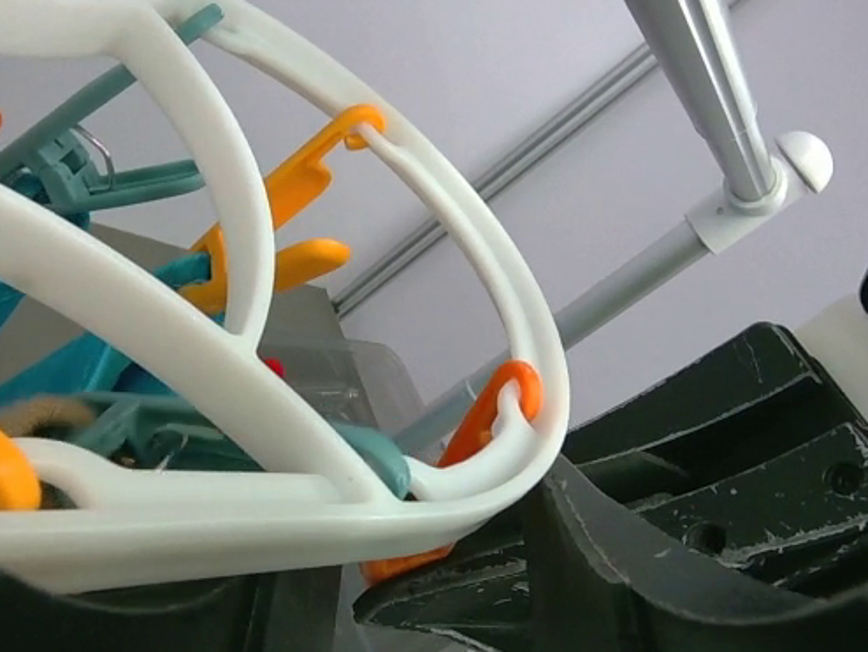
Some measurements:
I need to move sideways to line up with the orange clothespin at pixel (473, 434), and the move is 0.3 in to the right.
